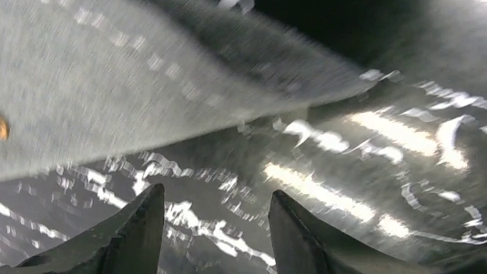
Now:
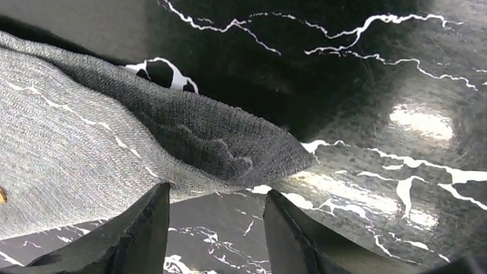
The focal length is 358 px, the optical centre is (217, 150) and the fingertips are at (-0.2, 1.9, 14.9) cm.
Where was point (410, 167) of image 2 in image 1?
[457, 107]
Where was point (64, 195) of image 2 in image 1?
[77, 127]
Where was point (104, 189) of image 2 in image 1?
[125, 120]
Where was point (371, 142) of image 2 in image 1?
[428, 74]
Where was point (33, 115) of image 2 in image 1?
[56, 34]
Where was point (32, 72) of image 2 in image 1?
out of view
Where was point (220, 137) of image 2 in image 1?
[267, 61]
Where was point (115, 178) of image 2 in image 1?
[139, 107]
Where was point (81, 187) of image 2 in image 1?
[99, 119]
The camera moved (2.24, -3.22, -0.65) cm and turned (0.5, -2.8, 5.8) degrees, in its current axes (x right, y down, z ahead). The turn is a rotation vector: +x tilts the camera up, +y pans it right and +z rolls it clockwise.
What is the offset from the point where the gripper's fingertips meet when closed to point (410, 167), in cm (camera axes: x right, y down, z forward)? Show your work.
Same point in image 1: (457, 107)
Lens distortion: small
Corrected for the turn = (457, 107) rotated by (-0.5, 2.8, -5.8) degrees = (477, 83)
Disparity in y = 83 - 167 = -84 px
Pixels from centre = 83 - 150 = -67 px
Depth = (focal length · move down - pixels from centre · move ahead) / disparity = (358 · (-3.22) - (-67) · (-0.65)) / (-84) = (-1152.76 - 43.55) / (-84) = -1196.31 / (-84) = 14.2 cm
Right of the camera = (x - centre x) · depth / focal length = (410 - 217) · 14.2 / 358 = 7.7 cm
Down from the camera = (y - centre y) · depth / focal length = (167 - 150) · 14.2 / 358 = 0.7 cm
Offset = (right, down, depth) - fingertips = (7.7, 0.7, 14.2) - (-0.2, 1.9, 14.9) = (7.9, -1.2, -0.7) cm
Would closing now pinch that exact spot? no
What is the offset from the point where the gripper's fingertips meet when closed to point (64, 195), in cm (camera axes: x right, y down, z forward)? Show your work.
Same point in image 1: (77, 127)
Lens distortion: small
Corrected for the turn = (77, 127) rotated by (-0.5, 2.8, -5.8) degrees = (95, 144)
Disparity in y = 144 - 195 = -51 px
Pixels from centre = 144 - 150 = -6 px
Depth = (focal length · move down - pixels from centre · move ahead) / disparity = (358 · (-3.22) - (-6) · (-0.65)) / (-51) = (-1152.76 - 3.9) / (-51) = -1156.66 / (-51) = 22.7 cm
Right of the camera = (x - centre x) · depth / focal length = (64 - 217) · 22.7 / 358 = -9.7 cm
Down from the camera = (y - centre y) · depth / focal length = (195 - 150) · 22.7 / 358 = 2.9 cm
Offset = (right, down, depth) - fingertips = (-9.7, 2.9, 22.7) - (-0.2, 1.9, 14.9) = (-9.5, 1.0, 7.8) cm
Would closing now pinch that exact spot? no
